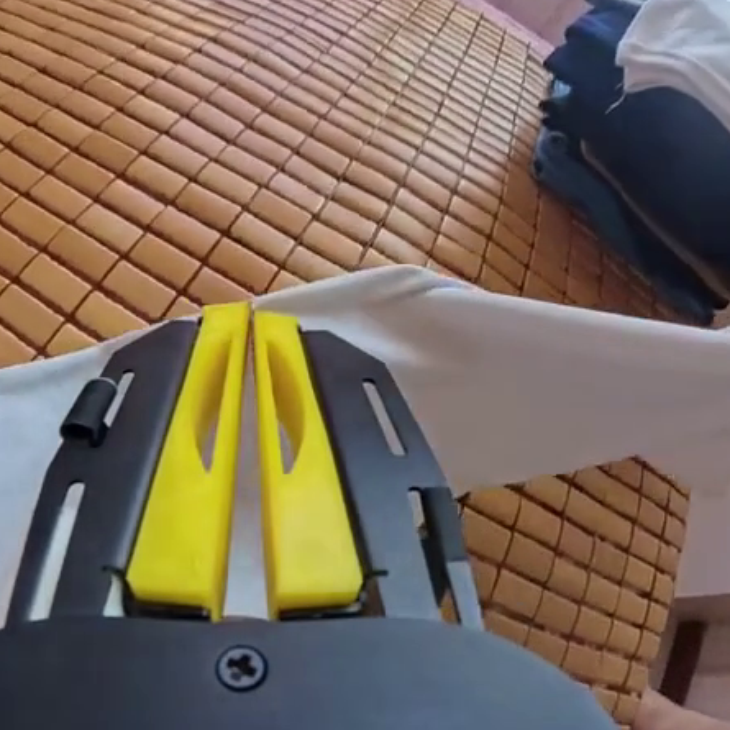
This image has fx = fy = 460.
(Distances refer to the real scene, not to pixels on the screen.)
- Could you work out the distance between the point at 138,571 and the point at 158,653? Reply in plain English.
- Between the point at 138,571 and the point at 158,653, the distance is 1.6 centimetres.
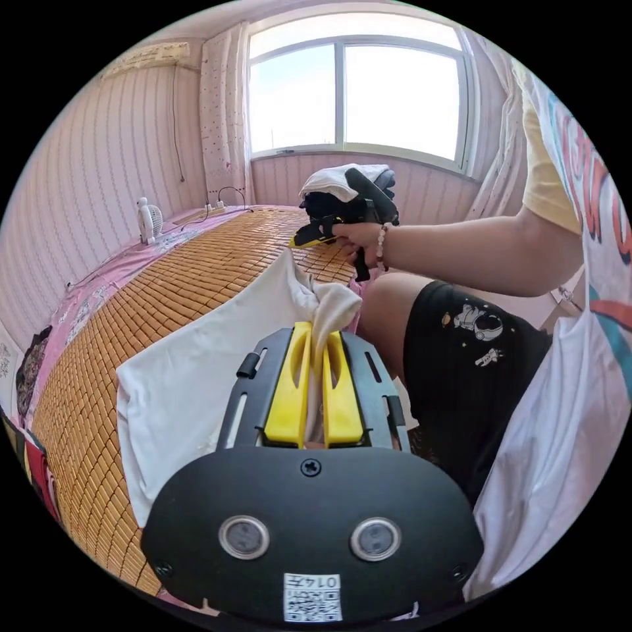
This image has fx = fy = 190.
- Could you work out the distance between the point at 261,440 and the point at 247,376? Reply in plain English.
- Between the point at 261,440 and the point at 247,376, the distance is 3.1 centimetres.
